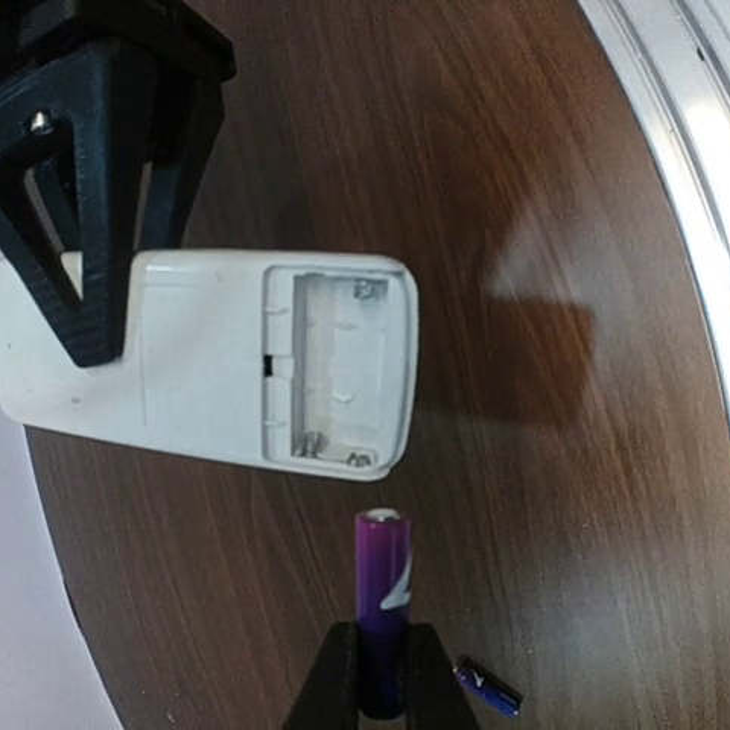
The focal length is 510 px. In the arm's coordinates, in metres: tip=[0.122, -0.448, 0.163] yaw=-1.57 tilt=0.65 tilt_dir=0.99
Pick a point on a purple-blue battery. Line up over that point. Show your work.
Purple-blue battery: pixel (385, 558)
Going straight down, the gripper lands at: (382, 645)
Offset right in the picture ≈ 0.004 m
Offset up in the picture ≈ 0.023 m
Picture right, in the arm's axes = (cos(yaw), sin(yaw)) = (cos(-1.57), sin(-1.57)) = (0.001, -1.000)
Picture up, in the arm's axes = (-sin(yaw), cos(yaw)) = (1.000, 0.001)
Move = offset right * picture right + offset up * picture up = 0.004 * (0.001, -1.000) + 0.023 * (1.000, 0.001) = (0.023, -0.004) m
Target = tip + move = (0.122, -0.448) + (0.023, -0.004) = (0.145, -0.452) m
Length of the move = sqrt(0.023^2 + (-0.004)^2) = 0.023 m
Lined up already (within 0.02 m)? 0.023 >= 0.02, so no
